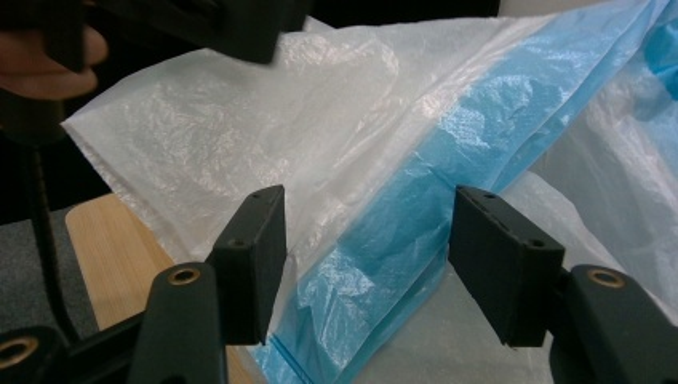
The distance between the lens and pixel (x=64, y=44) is 121 millimetres.
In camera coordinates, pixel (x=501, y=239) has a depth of 76 millimetres.
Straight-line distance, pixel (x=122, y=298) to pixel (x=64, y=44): 291 millimetres.
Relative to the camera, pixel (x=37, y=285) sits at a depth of 1101 millimetres.
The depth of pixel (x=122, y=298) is 337 millimetres.
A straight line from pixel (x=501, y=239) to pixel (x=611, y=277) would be 20 millimetres long.
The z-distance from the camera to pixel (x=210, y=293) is 61 millimetres.
